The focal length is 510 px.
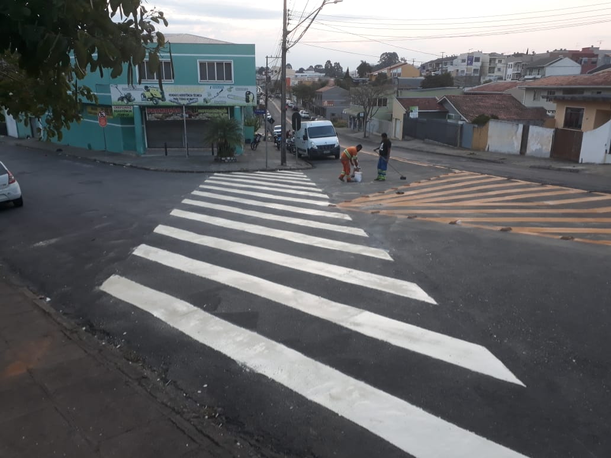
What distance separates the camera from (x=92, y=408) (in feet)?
16.4

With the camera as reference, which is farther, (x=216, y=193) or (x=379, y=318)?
(x=216, y=193)

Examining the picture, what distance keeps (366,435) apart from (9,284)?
7.02 metres

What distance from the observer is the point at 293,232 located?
11.6m

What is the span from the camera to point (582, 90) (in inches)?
1286

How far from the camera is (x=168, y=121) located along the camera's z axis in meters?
30.4

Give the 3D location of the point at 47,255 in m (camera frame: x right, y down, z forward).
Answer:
(-5.30, 0.55, 10.48)

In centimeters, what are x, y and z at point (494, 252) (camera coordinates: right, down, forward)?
(362, 45, 976)

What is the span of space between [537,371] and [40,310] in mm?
6795

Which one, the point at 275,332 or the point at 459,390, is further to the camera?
the point at 275,332

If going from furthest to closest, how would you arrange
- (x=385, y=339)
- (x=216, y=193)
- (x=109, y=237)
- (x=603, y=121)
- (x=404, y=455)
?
(x=603, y=121) > (x=216, y=193) > (x=109, y=237) > (x=385, y=339) > (x=404, y=455)

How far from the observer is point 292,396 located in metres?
5.27

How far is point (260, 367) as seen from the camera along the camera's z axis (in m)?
5.84

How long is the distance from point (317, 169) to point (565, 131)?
13.3 metres

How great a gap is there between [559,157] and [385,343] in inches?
990

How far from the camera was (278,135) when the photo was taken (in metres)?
37.6

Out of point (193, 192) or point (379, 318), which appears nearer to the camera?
point (379, 318)

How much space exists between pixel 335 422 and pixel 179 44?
89.6 ft

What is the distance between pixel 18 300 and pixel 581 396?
7.84 meters

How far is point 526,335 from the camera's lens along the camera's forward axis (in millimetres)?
6434

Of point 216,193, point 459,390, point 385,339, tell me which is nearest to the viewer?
point 459,390

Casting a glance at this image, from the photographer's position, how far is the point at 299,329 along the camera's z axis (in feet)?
22.1

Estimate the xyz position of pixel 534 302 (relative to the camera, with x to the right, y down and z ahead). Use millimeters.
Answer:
(3322, 1070, 7398)
